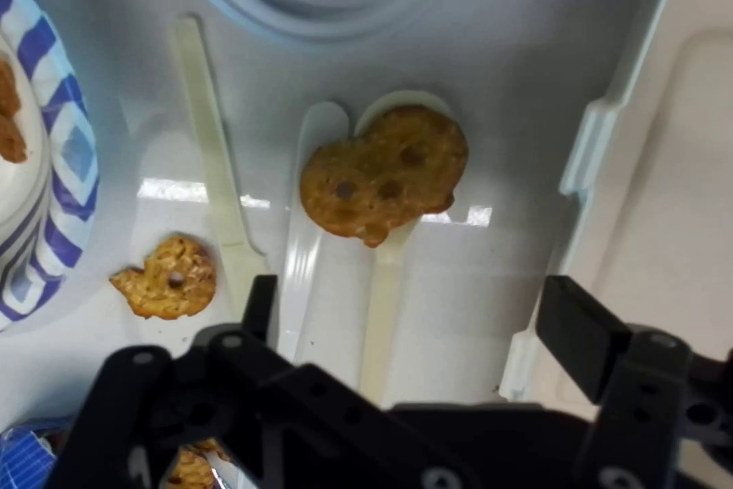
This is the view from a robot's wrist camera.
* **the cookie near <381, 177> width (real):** 3.6 cm.
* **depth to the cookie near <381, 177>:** 17.9 cm.
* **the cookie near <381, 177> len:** 6.2 cm.
